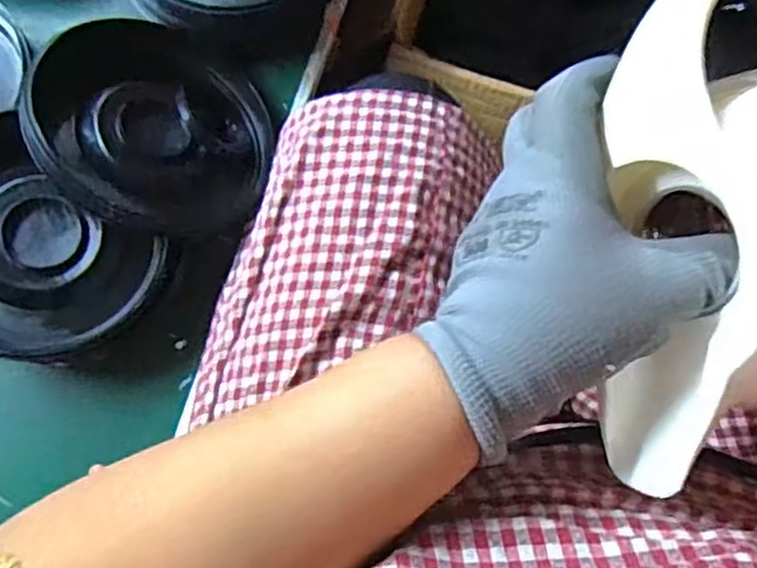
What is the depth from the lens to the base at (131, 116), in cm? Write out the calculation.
Edges: (20, 129), (274, 129)
Real span across the line of sight ≈ 16.5 cm
Span in the image = 274 - 20 = 254 px
Focal length ≈ 720 px
Depth = focal length × real span / span in the image = 720 × 16.5 / 254 = 46.8 cm
